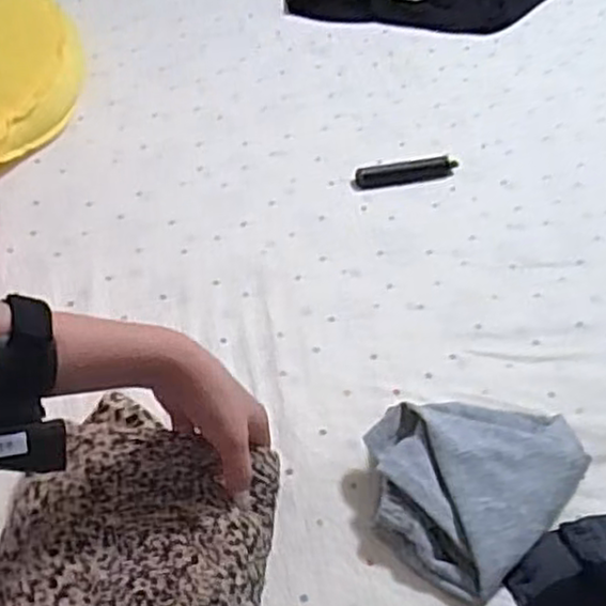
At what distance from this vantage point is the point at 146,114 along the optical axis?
94.6cm

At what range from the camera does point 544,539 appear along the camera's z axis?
589mm

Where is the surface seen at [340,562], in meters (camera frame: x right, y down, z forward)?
(0.027, 0.199, 0.574)

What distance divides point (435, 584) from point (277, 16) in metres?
0.90

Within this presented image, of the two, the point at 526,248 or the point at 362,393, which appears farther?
the point at 526,248

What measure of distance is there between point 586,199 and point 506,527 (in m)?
0.50

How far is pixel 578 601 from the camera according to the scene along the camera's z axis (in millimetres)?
531

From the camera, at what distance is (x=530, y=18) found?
49.79 inches

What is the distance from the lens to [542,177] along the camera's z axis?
3.133 ft

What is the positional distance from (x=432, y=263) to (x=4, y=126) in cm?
47.9

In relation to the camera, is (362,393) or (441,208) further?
(441,208)

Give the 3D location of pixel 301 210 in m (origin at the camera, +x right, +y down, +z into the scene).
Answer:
(-0.004, -0.101, 0.858)

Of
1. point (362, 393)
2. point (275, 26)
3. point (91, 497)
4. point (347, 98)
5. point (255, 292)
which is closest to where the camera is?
point (91, 497)

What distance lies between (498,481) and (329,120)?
55.5cm

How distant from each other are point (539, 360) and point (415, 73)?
1.745 feet

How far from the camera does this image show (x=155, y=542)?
0.52 metres

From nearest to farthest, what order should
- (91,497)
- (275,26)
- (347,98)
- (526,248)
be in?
1. (91,497)
2. (526,248)
3. (347,98)
4. (275,26)

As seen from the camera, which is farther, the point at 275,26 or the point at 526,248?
the point at 275,26

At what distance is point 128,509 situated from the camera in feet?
1.75

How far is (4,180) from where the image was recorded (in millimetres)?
821

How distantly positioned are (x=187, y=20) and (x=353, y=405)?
68.2 centimetres

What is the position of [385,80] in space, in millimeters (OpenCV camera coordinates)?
(109, -301, 1086)

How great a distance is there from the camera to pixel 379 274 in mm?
800
